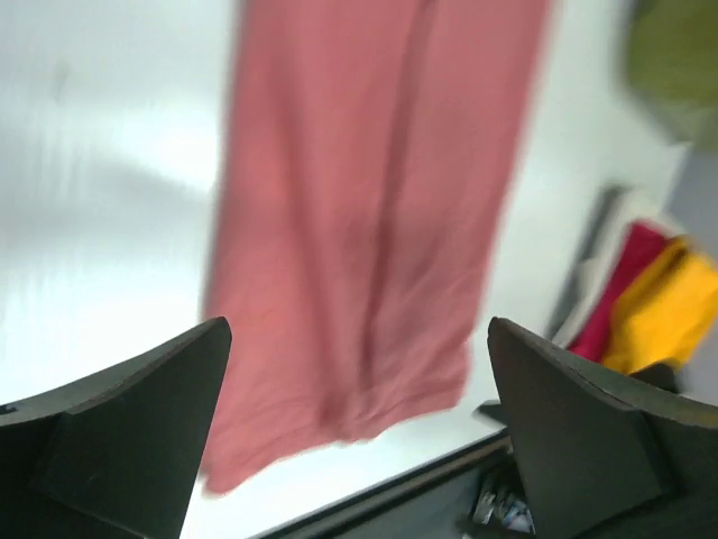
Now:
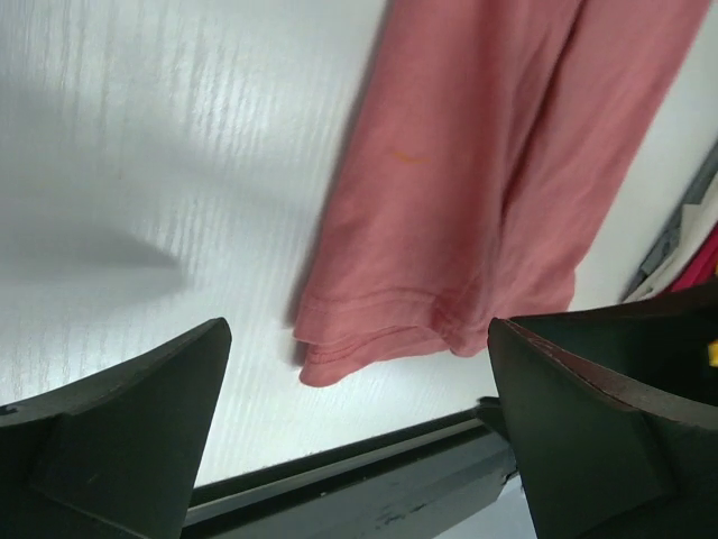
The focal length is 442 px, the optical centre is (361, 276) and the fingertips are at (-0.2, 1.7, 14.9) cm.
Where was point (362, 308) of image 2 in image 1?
[248, 427]
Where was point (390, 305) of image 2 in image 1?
[277, 417]
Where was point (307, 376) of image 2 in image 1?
[212, 485]
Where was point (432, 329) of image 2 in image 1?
[323, 426]
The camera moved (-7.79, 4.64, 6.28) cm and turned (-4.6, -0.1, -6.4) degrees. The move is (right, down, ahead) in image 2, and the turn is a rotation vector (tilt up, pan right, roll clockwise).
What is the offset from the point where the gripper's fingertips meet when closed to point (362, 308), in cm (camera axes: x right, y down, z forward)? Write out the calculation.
Match in image 1: (248, 427)
Lens distortion: small
With the camera's turn undone = (248, 427) rotated by (4.6, 0.1, 6.4) degrees = (238, 375)
Parallax in x = 238 - 362 = -124 px
Pixels from centre = 238 - 361 = -123 px
Depth = (focal length * move right - pixels from centre * move ahead) / parallax = (442 * (-7.79) - (-123) * 6.28) / (-124) = (-3443.18 - (-772.44)) / (-124) = -2670.74 / (-124) = 21.5 cm
Right of the camera = (x - centre x) * depth / focal length = (362 - 361) * 21.5 / 442 = 0.0 cm
Down from the camera = (y - centre y) * depth / focal length = (308 - 276) * 21.5 / 442 = 1.6 cm
Offset = (right, down, depth) - fingertips = (0.0, 1.6, 21.5) - (-0.2, 1.7, 14.9) = (0.2, -0.1, 6.6) cm
Would closing now pinch that exact spot? no
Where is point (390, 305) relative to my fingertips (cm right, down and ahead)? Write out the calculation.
Match in image 1: (277, 417)
Lens distortion: small
With the camera's turn undone = (277, 417) rotated by (4.6, 0.1, 6.4) degrees = (267, 369)
Parallax in x = 267 - 390 = -123 px
Pixels from centre = 267 - 361 = -94 px
Depth = (focal length * move right - pixels from centre * move ahead) / parallax = (442 * (-7.79) - (-94) * 6.28) / (-123) = (-3443.18 - (-590.32)) / (-123) = -2852.86 / (-123) = 23.2 cm
Right of the camera = (x - centre x) * depth / focal length = (390 - 361) * 23.2 / 442 = 1.5 cm
Down from the camera = (y - centre y) * depth / focal length = (305 - 276) * 23.2 / 442 = 1.5 cm
Offset = (right, down, depth) - fingertips = (1.5, 1.5, 23.2) - (-0.2, 1.7, 14.9) = (1.7, -0.2, 8.3) cm
Would closing now pinch that exact spot? no
